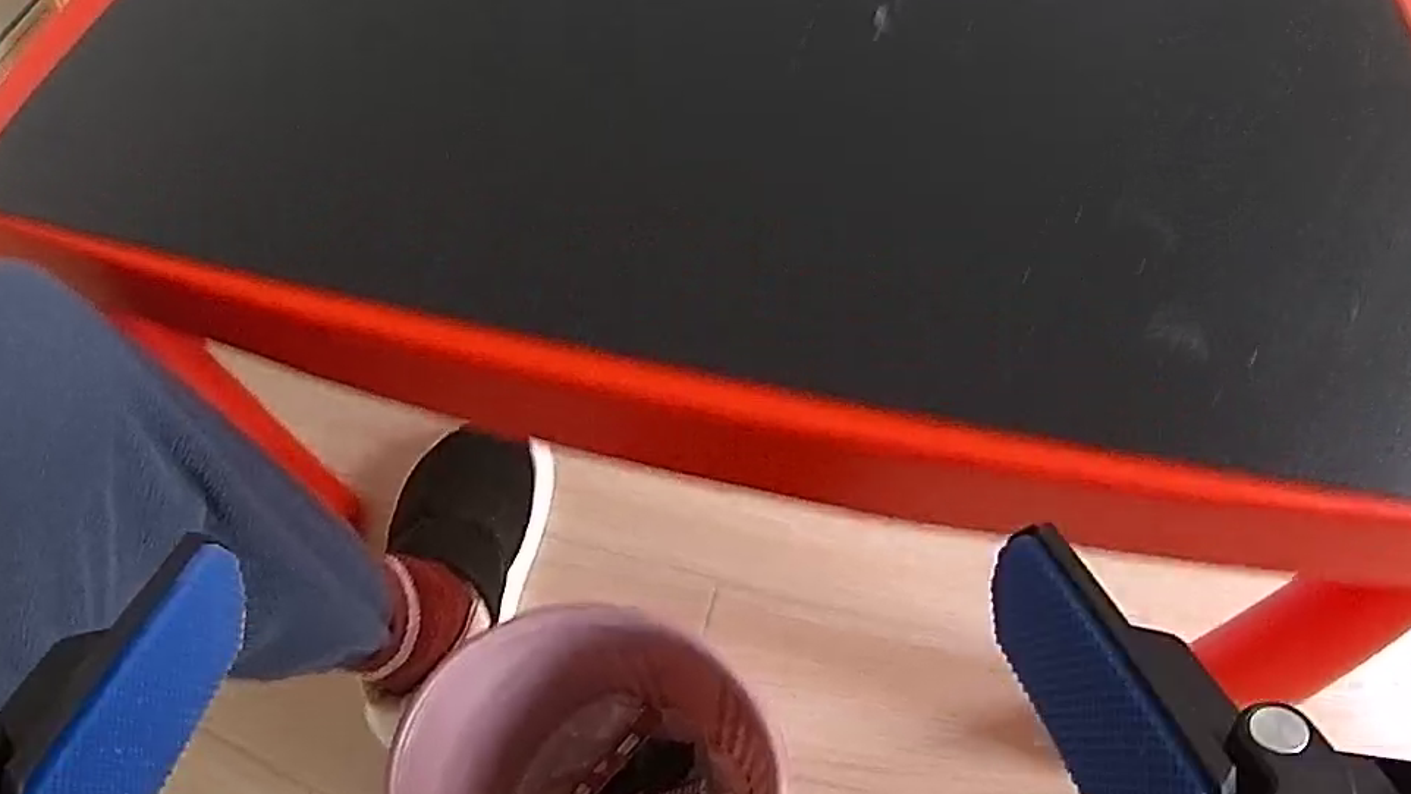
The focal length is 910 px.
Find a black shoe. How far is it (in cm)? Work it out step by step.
Position in the image: (468, 512)
Edges: (400, 493), (540, 542)
Apparent span = √((540 - 400)² + (542 - 493)²) = 148 px
True span ≈ 11.7 cm
Distance from the camera = focal length · true span / apparent span = 910 · 11.7 / 148 = 71.9 cm
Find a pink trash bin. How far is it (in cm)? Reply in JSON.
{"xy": [493, 705], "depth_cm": 50.0}
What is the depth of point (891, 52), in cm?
29.6
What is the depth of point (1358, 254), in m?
0.22
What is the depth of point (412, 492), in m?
0.70
